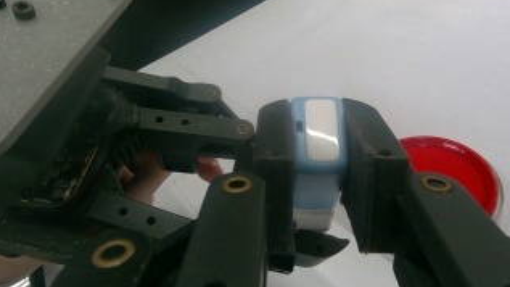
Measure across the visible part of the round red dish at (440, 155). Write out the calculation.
True size ≈ 6.4 cm
Edge pixels: (407, 137), (501, 194)
Size in pixels = √((501 − 407)² + (194 − 137)²) = 110 px
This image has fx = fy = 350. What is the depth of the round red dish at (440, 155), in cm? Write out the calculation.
Distance = focal length × true size ÷ size in pixels = 350 × 6.4 ÷ 110 = 20.4 cm
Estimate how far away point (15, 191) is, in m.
0.110
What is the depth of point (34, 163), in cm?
10.8
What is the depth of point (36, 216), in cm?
11.0
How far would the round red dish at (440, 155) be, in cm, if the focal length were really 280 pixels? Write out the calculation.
Distance = focal length × true size ÷ size in pixels = 280 × 6.4 ÷ 110 = 16.3 cm
